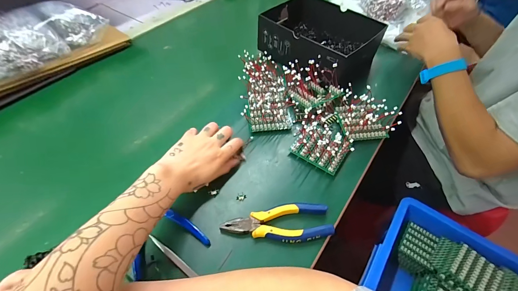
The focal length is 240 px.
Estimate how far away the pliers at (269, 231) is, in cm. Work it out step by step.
Edge pixels: (219, 227), (334, 226)
Physical span across the view ≈ 16.5 cm
Apparent span = √((334 − 219)² + (227 − 226)²) = 115 px
Distance = focal length × physical span / apparent span = 240 × 16.5 / 115 = 34.4 cm
